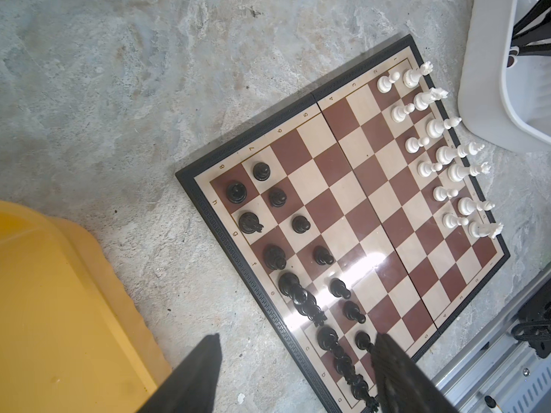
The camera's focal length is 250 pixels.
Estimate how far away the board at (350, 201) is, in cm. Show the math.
Physical span ≈ 28.9 cm
Edges: (292, 104), (434, 341)
Apparent span = √((434 - 292)² + (341 - 104)²) = 276 px
Distance = focal length · physical span / apparent span = 250 · 28.9 / 276 = 26.2 cm
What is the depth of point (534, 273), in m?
0.361
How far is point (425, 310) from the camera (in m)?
0.283
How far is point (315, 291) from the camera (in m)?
0.245
